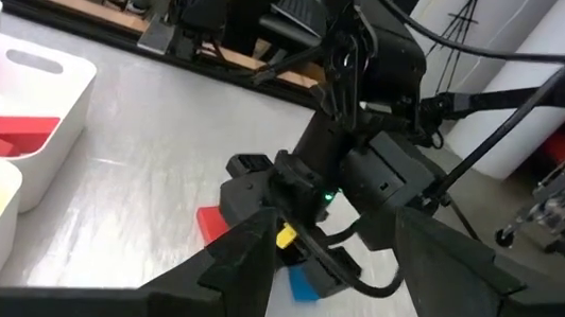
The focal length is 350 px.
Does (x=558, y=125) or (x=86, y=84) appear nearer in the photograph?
(x=86, y=84)

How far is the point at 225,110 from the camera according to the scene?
0.64 metres

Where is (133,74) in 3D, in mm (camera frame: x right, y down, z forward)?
(-256, -144, 602)

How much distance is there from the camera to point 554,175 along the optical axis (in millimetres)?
2511

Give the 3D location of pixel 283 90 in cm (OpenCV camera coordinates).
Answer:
(0.2, -15.2, 77.7)

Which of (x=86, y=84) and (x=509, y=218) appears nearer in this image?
(x=86, y=84)

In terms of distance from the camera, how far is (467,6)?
8.980 feet

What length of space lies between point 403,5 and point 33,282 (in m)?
0.66

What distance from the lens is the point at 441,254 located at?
0.238 feet

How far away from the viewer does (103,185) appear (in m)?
0.41

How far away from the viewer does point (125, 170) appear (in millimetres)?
436

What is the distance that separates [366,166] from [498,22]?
3.16 meters

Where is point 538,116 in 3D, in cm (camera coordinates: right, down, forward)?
(188.3, -31.2, 243.4)

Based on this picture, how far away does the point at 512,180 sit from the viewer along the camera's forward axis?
3.10 metres

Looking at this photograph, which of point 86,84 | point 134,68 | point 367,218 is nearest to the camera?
point 367,218

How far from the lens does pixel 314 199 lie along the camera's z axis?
305mm

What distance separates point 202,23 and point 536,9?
2.97 m

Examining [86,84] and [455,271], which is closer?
[455,271]

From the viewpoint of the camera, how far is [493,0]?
264.6 cm

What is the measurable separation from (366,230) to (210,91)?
19.32 inches

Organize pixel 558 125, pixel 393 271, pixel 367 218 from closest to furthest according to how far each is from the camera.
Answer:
pixel 367 218 < pixel 393 271 < pixel 558 125

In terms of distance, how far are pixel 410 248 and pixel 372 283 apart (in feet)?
1.29

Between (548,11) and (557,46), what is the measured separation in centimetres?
52.2
